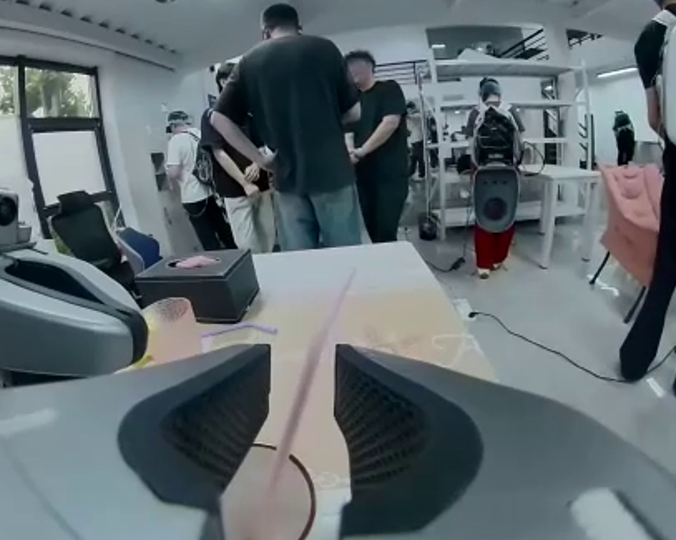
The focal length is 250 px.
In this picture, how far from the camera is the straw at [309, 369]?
approximately 332 mm
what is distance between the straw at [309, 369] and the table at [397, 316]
approximately 168 mm
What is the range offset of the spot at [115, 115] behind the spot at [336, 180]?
approximately 869 mm
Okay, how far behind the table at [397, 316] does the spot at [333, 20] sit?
approximately 1874 mm
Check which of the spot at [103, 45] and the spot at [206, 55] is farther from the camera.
the spot at [206, 55]
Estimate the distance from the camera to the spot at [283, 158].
approximately 929 mm
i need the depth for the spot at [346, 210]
approximately 1013 mm
